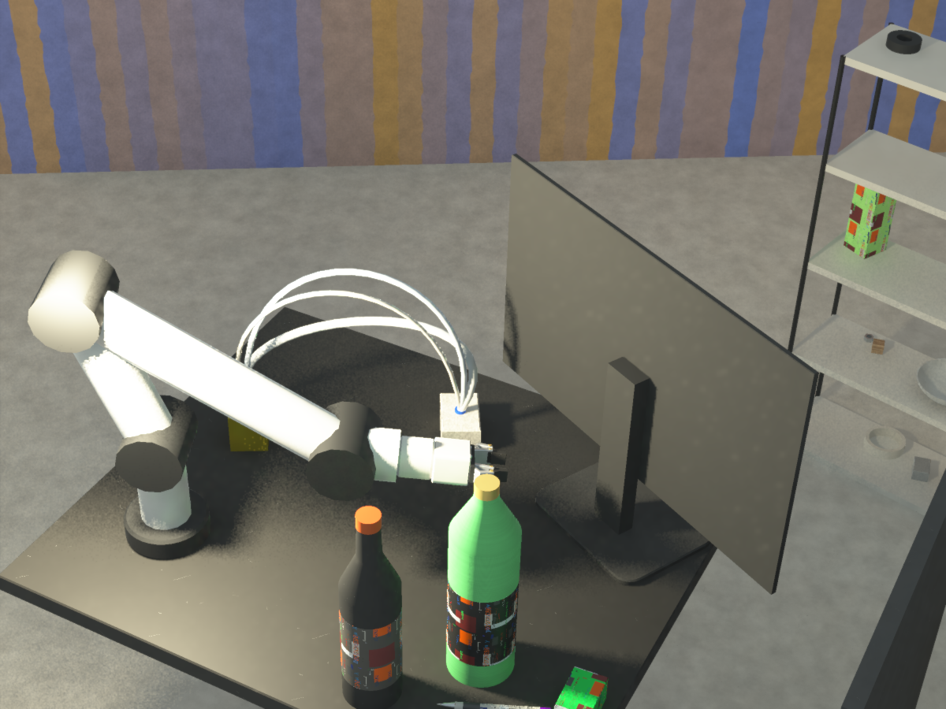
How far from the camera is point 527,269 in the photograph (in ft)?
7.407

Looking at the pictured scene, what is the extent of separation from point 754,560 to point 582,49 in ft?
8.992

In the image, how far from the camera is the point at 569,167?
4.735 m

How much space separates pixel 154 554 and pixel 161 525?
42mm

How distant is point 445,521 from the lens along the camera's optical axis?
2.277 m

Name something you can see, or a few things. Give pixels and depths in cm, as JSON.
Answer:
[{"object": "bottle", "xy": [370, 620], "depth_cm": 190.3}]

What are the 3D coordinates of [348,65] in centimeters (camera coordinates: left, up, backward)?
(34.9, 81.1, -451.3)

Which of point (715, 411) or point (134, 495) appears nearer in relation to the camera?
point (715, 411)

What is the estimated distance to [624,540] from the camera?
224.2 cm

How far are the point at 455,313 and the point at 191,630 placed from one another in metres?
2.119

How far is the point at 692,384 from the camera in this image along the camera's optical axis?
2024mm

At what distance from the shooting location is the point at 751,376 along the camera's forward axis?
1.918 meters

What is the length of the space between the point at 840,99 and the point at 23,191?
2.377m

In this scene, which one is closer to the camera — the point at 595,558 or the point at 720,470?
the point at 720,470

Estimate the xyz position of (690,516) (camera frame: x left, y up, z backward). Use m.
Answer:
(-0.289, -0.215, -2.130)

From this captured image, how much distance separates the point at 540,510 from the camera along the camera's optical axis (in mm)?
2301

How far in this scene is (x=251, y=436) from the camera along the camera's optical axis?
2368 millimetres

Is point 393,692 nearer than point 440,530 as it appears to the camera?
Yes
